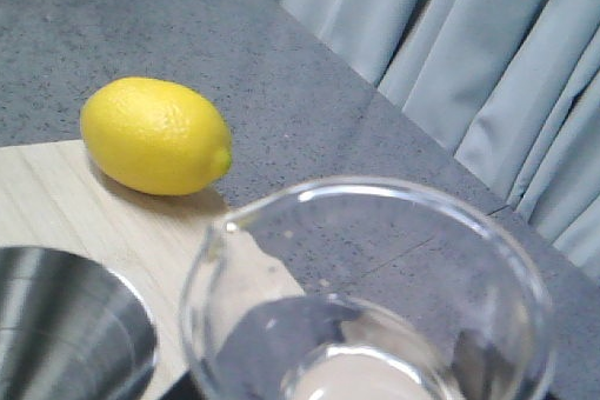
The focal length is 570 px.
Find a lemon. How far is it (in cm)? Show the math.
Pixel: (157, 137)
Endpoints: (155, 79), (155, 194)
Span in pixels = 194 − 79 = 115 px
True span ≈ 6.5 cm
Distance = focal length × true span / span in pixels = 570 × 6.5 / 115 = 32.2 cm
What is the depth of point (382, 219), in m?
0.100
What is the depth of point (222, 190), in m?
0.413
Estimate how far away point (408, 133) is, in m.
0.625
